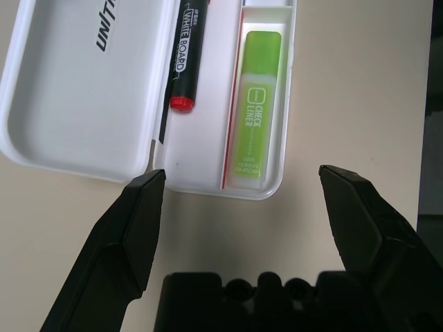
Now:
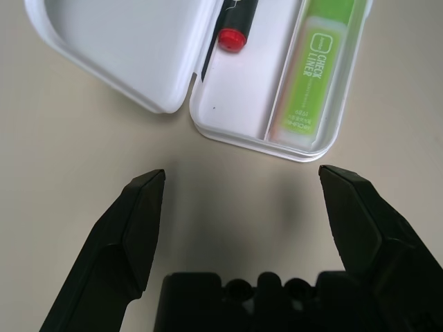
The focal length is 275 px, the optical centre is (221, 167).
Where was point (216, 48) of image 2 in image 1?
[171, 111]
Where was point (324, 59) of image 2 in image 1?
[261, 109]
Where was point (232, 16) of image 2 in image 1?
[178, 85]
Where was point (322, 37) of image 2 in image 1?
[256, 90]
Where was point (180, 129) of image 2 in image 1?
hidden
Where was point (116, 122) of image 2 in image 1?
[95, 190]
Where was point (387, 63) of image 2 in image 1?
[320, 100]
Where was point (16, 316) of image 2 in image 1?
out of view
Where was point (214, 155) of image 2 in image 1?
[182, 205]
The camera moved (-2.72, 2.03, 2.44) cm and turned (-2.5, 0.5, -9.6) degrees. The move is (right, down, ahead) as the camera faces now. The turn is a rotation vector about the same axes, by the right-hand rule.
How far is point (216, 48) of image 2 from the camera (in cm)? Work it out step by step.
Match in image 1: (171, 111)
Lens distortion: small
With the camera's turn undone = (171, 111) rotated by (2.5, -0.5, 9.6) degrees = (179, 90)
Disparity in y = 90 - 48 = 42 px
Pixels from centre = 90 - 167 = -77 px
Depth = (focal length * move down - pixels from centre * move ahead) / disparity = (275 * 2.03 - (-77) * 2.44) / 42 = (558.25 - (-187.88)) / 42 = 746.13 / 42 = 17.8 cm
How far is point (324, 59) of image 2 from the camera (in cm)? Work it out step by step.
Match in image 1: (261, 109)
Lens distortion: small
With the camera's turn undone = (261, 109) rotated by (2.5, -0.5, 9.6) degrees = (269, 104)
Disparity in x = 269 - 324 = -55 px
Pixels from centre = 269 - 221 = 48 px
Depth = (focal length * move right - pixels from centre * move ahead) / disparity = (275 * (-2.72) - 48 * 2.44) / (-55) = (-748 - 117.12) / (-55) = -865.12 / (-55) = 15.7 cm
